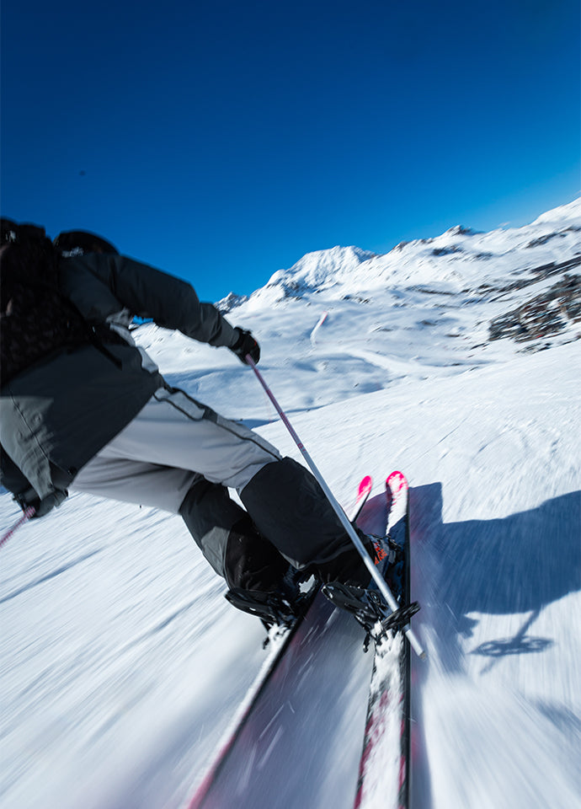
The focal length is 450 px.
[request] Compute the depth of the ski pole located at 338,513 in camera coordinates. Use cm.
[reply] That's 124.7 centimeters.
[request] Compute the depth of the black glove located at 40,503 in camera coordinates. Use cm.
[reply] That's 123.9 centimeters.
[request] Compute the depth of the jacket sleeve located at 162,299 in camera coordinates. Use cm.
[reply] That's 124.6 centimeters.
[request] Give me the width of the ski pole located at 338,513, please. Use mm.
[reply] 15 millimeters or so.
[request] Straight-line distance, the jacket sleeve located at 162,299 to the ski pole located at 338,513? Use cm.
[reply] Roughly 76.9 centimeters.
